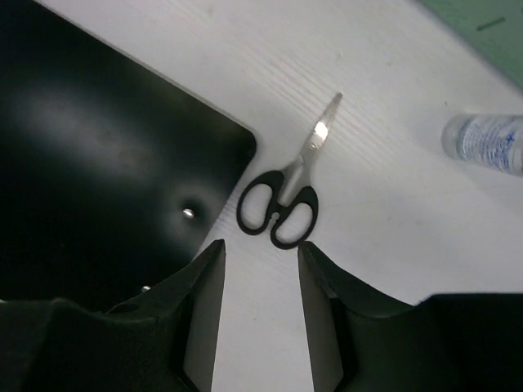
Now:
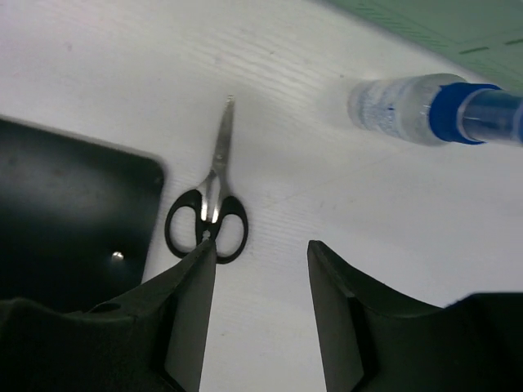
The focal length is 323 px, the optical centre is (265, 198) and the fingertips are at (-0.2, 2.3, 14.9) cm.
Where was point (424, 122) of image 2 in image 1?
out of view
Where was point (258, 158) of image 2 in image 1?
[346, 158]
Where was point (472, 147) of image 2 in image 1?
out of view
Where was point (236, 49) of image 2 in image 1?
[358, 53]
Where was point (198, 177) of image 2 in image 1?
[286, 160]
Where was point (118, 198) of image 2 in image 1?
[205, 158]
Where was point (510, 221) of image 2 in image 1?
out of view
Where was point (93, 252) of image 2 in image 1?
[167, 204]
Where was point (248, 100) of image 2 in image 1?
[354, 101]
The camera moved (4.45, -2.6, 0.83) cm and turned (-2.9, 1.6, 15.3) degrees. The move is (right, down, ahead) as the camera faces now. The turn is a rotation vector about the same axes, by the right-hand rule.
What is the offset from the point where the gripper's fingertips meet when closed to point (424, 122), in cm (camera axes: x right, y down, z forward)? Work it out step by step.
Same point in image 1: out of view, so can't triangulate
Depth ≈ 13.2 cm
Right of the camera = (x − centre x) × depth / focal length = (424 − 265) × 13.2 / 323 = 6.5 cm
Down from the camera = (y − centre y) × depth / focal length = (122 − 198) × 13.2 / 323 = -3.1 cm
Offset = (right, down, depth) − fingertips = (6.5, -3.1, 13.2) − (-0.2, 2.3, 14.9) = (6.7, -5.4, -1.7) cm
Would the fingertips close on that exact spot? no
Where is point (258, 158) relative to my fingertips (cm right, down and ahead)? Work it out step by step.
Same point in image 1: (346, 158)
Lens distortion: small
Corrected for the turn = (346, 158) rotated by (2.9, -1.6, -15.3) degrees = (322, 123)
Parallax in x = 322 − 258 = 64 px
Pixels from centre = 322 − 265 = 57 px
Depth = (focal length × move right − pixels from centre × move ahead) / parallax = (323 × 4.45 − 57 × 0.83) / 64 = (1437.35 − 47.31) / 64 = 1390.04 / 64 = 21.7 cm
Right of the camera = (x − centre x) × depth / focal length = (258 − 265) × 21.7 / 323 = -0.5 cm
Down from the camera = (y − centre y) × depth / focal length = (158 − 198) × 21.7 / 323 = -2.7 cm
Offset = (right, down, depth) − fingertips = (-0.5, -2.7, 21.7) − (-0.2, 2.3, 14.9) = (-0.3, -5.0, 6.8) cm
Would the fingertips close on that exact spot? no
